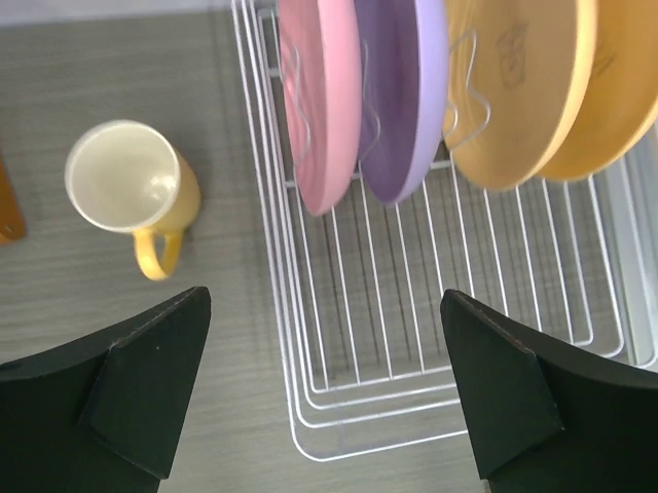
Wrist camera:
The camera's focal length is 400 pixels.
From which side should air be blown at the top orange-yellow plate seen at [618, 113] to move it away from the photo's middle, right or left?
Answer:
Left
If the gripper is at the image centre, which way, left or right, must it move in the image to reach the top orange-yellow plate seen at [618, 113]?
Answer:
Right
